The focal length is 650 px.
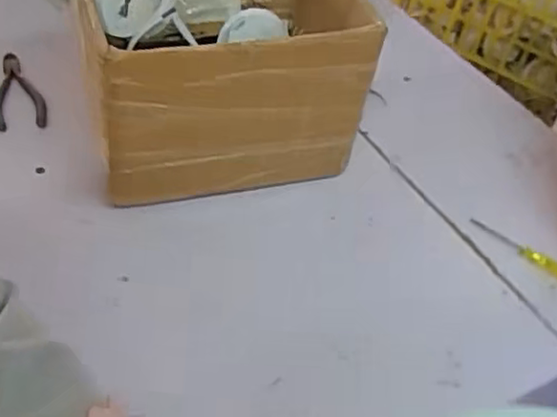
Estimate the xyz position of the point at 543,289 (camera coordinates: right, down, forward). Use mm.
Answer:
(226, 70, 580)

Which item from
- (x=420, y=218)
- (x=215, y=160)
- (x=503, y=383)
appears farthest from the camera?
(x=420, y=218)

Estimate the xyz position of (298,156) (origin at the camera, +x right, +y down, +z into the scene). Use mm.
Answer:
(17, -47, 589)

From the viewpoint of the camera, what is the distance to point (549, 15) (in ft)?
3.994

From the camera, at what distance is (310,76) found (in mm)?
534

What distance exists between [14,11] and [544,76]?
38.28 inches

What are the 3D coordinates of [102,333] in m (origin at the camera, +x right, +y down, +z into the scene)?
(-0.137, 0.097, 0.494)

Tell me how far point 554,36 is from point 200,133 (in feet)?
3.015

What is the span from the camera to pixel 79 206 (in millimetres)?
566

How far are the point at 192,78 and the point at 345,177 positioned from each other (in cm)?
21.6

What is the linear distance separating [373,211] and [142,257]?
0.215 meters

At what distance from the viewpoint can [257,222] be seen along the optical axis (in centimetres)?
56.8

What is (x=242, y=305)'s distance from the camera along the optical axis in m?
0.518

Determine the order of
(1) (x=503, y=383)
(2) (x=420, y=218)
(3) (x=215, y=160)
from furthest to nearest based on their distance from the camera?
(2) (x=420, y=218)
(3) (x=215, y=160)
(1) (x=503, y=383)

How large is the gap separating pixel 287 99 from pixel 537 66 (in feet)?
2.998

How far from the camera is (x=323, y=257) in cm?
55.3

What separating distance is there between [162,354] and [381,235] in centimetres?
22.2

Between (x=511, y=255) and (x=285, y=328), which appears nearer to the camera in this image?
(x=285, y=328)

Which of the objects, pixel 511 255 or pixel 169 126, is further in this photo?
pixel 511 255

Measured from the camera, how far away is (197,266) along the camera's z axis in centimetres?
53.6

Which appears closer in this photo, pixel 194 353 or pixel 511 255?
pixel 194 353

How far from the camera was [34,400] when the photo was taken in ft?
1.096

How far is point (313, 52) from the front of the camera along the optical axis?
52.2 cm
